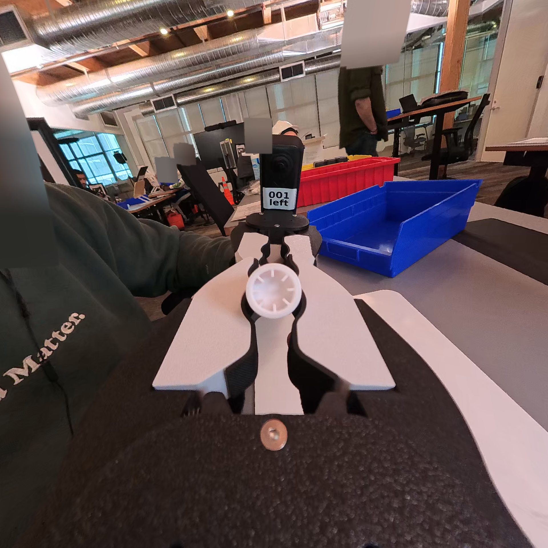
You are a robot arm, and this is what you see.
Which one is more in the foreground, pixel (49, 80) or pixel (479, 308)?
Pixel (479, 308) is closest.
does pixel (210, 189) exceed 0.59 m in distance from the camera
yes
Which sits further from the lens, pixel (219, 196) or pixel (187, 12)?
Pixel (187, 12) is the farther one.
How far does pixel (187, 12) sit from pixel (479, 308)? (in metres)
I get 4.17 m.
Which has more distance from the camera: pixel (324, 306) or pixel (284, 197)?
I'd go with pixel (284, 197).
